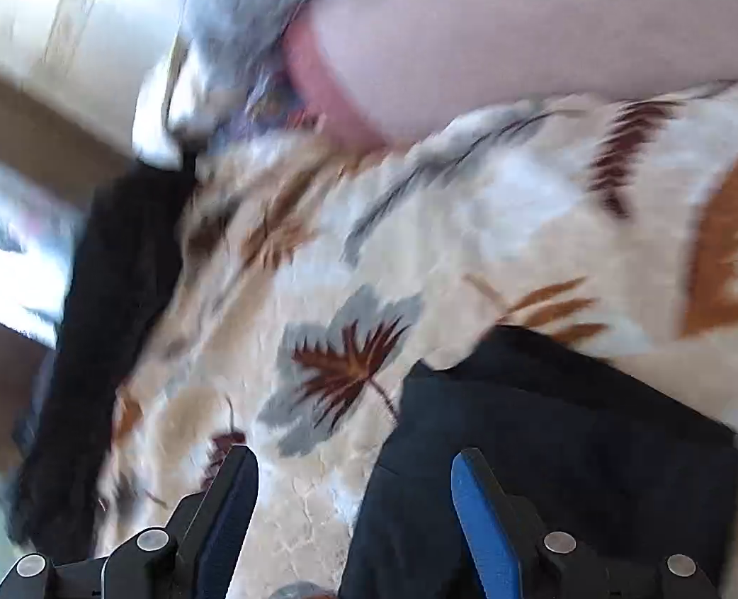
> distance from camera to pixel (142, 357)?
roughly 574 millimetres
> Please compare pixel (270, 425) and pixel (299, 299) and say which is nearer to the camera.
pixel (270, 425)
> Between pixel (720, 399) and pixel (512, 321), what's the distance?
roughly 138 millimetres
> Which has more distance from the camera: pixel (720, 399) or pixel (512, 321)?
pixel (512, 321)
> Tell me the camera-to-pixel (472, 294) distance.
roughly 294 millimetres
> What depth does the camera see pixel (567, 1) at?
roughly 258 millimetres
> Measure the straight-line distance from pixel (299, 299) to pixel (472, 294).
roughly 192 millimetres
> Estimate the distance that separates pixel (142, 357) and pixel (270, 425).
roughly 327 millimetres
